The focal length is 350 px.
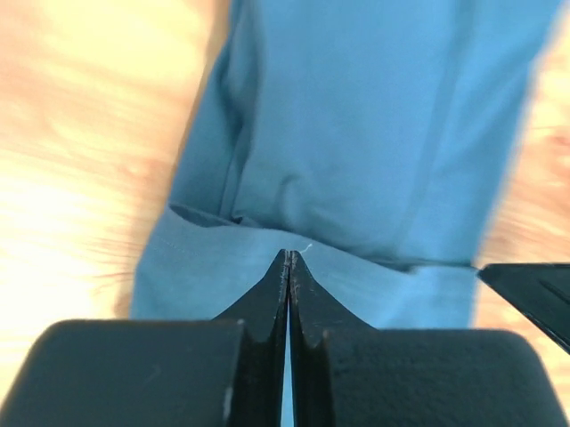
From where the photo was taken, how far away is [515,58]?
10.77 inches

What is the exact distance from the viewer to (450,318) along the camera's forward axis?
0.857 feet

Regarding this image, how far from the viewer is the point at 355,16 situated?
0.213 meters

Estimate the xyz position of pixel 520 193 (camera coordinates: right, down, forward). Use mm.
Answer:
(205, -20, 308)

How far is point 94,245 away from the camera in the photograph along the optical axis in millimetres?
171

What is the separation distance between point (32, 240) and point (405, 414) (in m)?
0.185

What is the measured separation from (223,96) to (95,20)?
6.7 centimetres

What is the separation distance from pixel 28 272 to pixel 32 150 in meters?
0.057

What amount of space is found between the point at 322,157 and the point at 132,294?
129mm

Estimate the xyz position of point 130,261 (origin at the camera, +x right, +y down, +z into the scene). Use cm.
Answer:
(-8.3, 2.4, 17.9)

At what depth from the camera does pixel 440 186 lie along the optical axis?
0.255m

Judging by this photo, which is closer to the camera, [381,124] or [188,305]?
[188,305]

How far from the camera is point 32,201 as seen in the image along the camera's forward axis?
0.159 metres

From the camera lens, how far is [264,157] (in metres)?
0.191

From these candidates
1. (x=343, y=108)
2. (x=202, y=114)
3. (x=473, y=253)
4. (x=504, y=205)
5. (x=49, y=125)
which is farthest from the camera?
(x=504, y=205)

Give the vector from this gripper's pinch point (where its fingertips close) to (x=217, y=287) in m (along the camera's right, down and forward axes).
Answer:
(-0.038, 0.017, 0.034)

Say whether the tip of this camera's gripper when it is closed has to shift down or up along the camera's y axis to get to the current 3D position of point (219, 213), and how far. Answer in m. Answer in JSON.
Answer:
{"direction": "up", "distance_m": 0.022}

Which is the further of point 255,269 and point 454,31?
point 454,31

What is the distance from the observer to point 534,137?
0.308 m

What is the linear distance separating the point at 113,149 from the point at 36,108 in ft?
0.117

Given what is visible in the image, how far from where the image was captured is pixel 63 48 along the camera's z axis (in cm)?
15.7

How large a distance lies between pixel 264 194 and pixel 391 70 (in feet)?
0.401

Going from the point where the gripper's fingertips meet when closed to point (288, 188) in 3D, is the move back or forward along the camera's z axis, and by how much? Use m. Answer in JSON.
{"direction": "forward", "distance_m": 0.048}

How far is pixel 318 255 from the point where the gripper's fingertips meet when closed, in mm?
58

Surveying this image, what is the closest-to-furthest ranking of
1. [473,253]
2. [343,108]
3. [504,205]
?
[343,108]
[473,253]
[504,205]

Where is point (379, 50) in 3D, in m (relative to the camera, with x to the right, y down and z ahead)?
(0.057, -0.107, 0.223)
